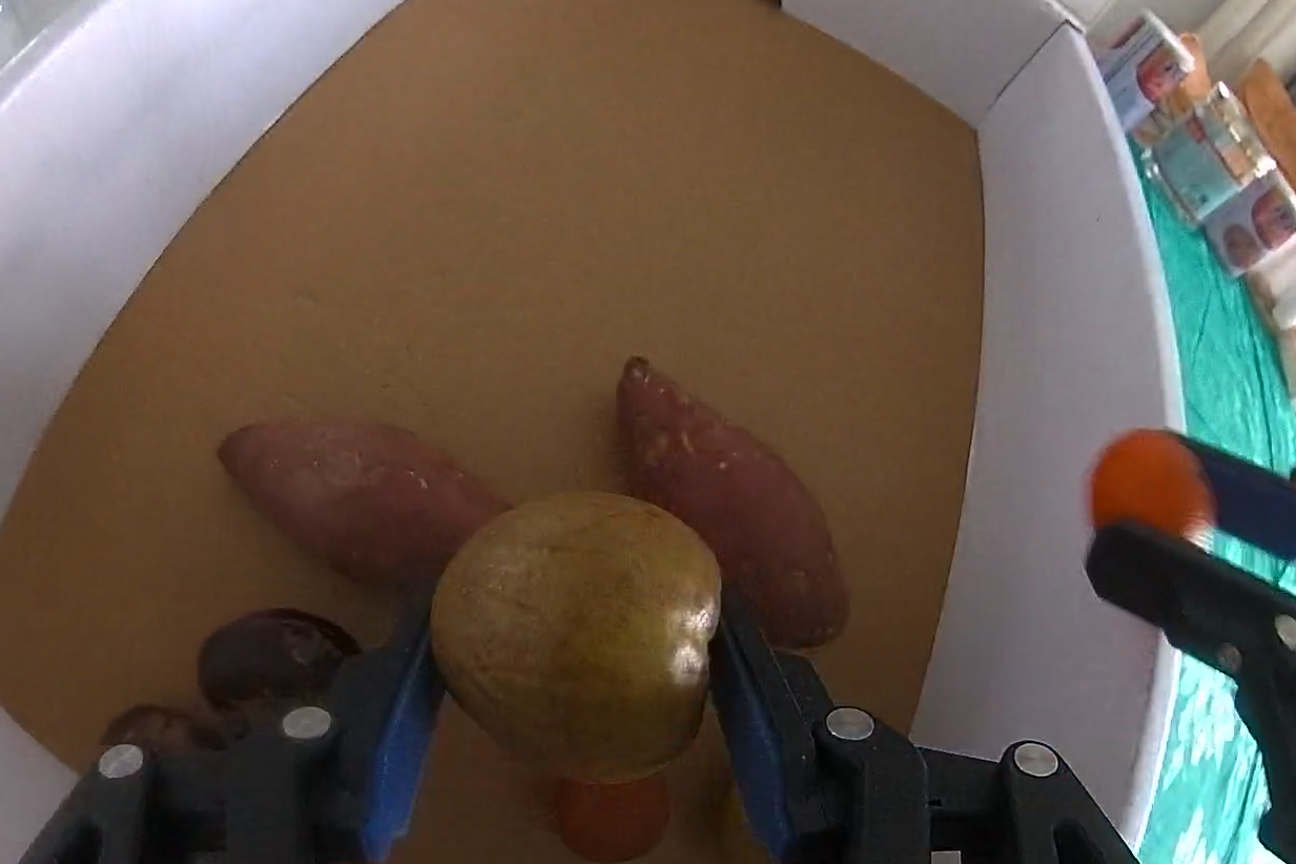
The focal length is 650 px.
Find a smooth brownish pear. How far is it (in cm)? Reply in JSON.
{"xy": [578, 631], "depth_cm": 9.1}
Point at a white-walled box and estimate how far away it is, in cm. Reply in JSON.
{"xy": [1067, 242], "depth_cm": 19.1}
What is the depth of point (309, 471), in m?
0.141
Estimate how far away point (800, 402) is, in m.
0.207
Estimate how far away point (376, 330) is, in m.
0.186
